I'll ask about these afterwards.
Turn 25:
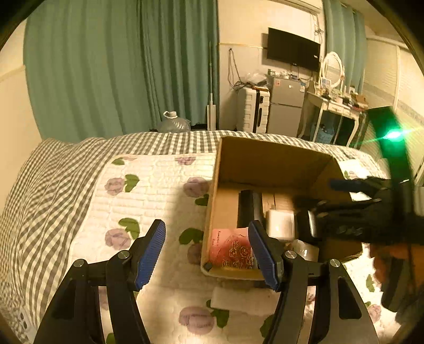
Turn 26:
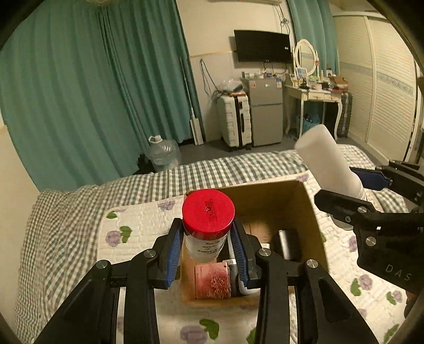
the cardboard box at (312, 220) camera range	22.8 centimeters
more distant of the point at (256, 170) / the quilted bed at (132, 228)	the point at (256, 170)
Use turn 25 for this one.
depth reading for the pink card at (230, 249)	22.4 centimeters
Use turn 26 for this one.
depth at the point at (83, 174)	100.2 centimeters
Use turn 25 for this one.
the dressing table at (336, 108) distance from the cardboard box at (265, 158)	194.2 centimeters
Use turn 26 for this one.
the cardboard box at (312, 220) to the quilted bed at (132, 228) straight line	38.2 centimeters
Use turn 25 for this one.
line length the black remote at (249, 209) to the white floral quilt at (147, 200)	18.2 centimeters
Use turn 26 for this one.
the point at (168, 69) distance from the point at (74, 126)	133.3 centimeters
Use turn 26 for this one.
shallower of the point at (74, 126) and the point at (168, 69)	the point at (74, 126)
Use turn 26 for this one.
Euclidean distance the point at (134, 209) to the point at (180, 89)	188.4 centimeters
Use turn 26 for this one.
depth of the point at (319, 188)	37.1 centimeters
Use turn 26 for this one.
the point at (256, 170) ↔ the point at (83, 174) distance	121.9 centimeters
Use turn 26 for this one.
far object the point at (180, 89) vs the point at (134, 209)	the point at (180, 89)
